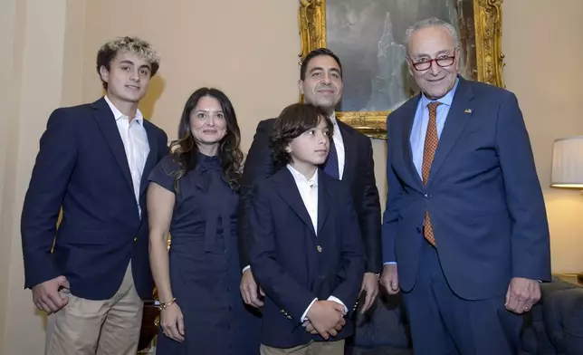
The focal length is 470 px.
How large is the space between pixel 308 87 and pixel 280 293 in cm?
100

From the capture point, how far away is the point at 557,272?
3.10 meters

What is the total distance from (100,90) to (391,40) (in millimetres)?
1934

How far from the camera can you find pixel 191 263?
6.16 feet

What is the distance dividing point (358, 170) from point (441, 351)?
798mm

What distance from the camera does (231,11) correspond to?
10.4 feet

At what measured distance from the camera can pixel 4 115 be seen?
262cm

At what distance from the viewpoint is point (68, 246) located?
6.15 feet

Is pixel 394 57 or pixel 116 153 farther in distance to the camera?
pixel 394 57

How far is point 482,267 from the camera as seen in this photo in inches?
65.1

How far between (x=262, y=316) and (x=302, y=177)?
0.59 meters

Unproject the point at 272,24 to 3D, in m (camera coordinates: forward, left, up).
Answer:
(3.19, 0.13, 1.03)

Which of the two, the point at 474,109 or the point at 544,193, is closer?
the point at 474,109

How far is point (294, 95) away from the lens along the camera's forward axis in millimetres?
3172

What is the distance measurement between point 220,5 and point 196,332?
2.22 meters

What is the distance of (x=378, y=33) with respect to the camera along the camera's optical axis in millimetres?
3080

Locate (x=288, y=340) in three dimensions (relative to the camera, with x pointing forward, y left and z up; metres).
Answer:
(1.68, 0.01, -0.58)

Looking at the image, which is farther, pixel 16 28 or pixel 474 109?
pixel 16 28

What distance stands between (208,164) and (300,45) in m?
1.49

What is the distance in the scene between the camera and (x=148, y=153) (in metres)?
2.12

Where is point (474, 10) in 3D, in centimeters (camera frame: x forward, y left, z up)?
(308, -120, 109)
